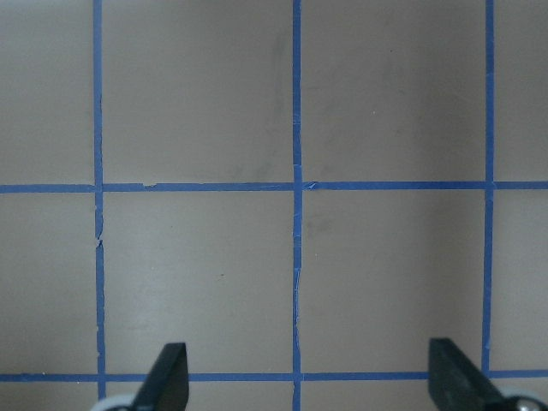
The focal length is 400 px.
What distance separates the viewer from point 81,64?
1.583 ft

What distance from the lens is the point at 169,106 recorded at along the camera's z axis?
0.485 metres

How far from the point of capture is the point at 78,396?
1.631 feet

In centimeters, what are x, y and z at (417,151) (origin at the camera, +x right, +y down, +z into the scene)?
(17.5, -6.9, 48.9)

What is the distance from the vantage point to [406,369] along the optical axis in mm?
499

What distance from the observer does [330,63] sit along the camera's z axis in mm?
485

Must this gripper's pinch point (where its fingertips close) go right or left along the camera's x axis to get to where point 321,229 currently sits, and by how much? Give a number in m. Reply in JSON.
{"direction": "right", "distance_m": 0.045}

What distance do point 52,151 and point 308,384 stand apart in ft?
1.408

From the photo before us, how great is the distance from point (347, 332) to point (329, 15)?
0.391 metres

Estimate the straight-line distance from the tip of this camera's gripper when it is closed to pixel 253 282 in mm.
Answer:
338

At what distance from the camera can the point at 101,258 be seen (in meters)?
0.491

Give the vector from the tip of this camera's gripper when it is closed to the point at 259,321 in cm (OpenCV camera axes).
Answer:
(-3.1, 8.5, 33.5)

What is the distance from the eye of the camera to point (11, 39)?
0.481m

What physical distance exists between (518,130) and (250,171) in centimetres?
33.4

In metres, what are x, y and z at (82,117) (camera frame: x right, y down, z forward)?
(-0.235, -0.109, 0.485)

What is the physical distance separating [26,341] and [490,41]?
68.3 centimetres

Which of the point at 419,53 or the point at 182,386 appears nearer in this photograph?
the point at 182,386

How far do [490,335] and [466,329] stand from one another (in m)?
0.032

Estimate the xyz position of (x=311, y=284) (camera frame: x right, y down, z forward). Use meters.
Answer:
(0.045, 0.097, 0.494)

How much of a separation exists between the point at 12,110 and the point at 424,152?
19.98 inches

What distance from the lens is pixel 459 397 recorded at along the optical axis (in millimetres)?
121

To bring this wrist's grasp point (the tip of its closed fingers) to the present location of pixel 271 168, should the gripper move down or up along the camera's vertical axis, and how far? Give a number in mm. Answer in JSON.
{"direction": "up", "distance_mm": 105}

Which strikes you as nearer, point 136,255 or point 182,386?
point 182,386

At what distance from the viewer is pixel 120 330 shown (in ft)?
1.622

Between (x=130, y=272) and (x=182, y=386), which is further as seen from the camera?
(x=130, y=272)
